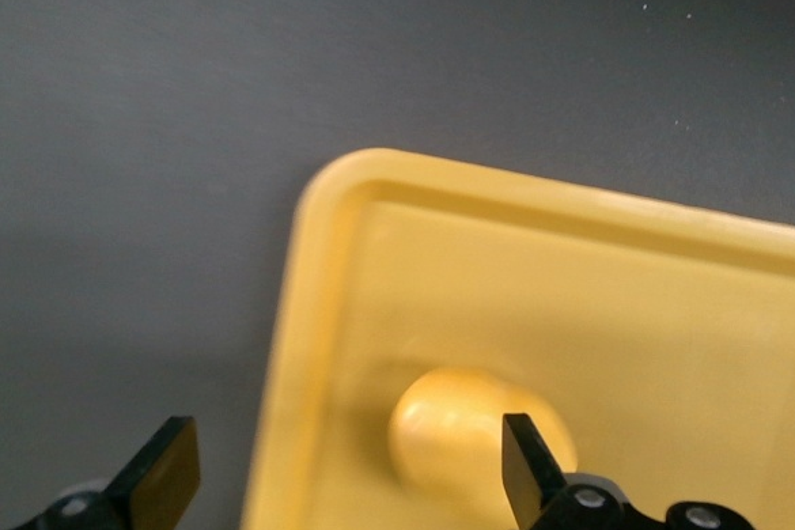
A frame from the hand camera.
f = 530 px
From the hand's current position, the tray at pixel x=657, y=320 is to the right.
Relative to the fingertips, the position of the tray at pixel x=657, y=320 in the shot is higher.
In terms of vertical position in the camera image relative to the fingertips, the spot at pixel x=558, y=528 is further down.
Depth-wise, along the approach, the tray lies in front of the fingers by 11.5 cm.
